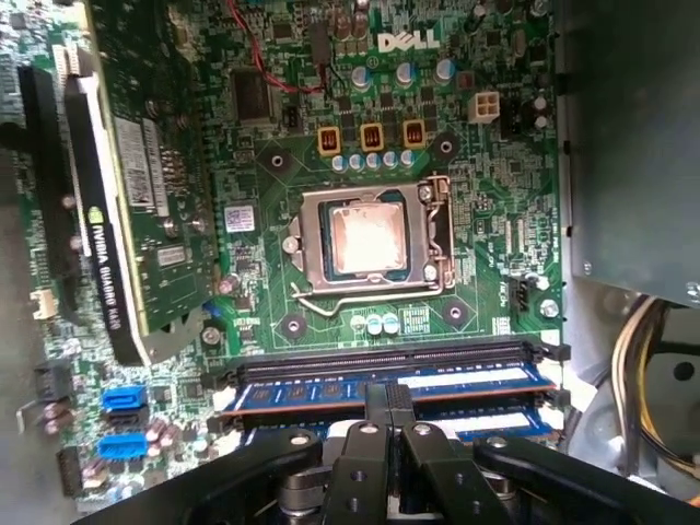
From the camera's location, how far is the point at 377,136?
187 millimetres

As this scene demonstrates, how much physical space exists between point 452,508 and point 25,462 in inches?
7.90

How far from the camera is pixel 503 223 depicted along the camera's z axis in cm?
19.5

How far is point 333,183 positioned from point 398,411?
102mm

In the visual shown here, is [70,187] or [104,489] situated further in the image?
[104,489]

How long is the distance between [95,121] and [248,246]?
8.6 cm

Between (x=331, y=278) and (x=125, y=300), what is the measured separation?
0.089 meters

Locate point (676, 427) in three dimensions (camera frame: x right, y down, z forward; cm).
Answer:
(16.5, 8.1, 21.7)

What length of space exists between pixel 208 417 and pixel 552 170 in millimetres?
197

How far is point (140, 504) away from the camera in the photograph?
0.081 metres

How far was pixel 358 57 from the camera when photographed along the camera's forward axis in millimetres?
187

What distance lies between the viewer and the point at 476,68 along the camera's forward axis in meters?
0.187

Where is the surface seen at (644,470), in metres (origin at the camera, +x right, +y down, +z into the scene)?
(0.147, 0.102, 0.213)

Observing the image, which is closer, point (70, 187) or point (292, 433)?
point (292, 433)

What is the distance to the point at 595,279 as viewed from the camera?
7.36 inches

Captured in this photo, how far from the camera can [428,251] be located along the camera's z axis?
0.193 meters

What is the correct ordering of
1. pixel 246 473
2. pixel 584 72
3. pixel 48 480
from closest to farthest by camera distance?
1. pixel 246 473
2. pixel 584 72
3. pixel 48 480

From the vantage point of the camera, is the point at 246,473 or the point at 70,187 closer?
the point at 246,473

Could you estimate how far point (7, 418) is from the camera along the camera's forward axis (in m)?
0.183

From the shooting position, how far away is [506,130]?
189 mm

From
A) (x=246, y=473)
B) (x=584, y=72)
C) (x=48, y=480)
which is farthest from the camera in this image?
(x=48, y=480)

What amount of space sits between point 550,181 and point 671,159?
0.189 ft

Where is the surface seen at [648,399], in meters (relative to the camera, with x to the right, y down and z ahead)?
(0.149, 0.066, 0.214)
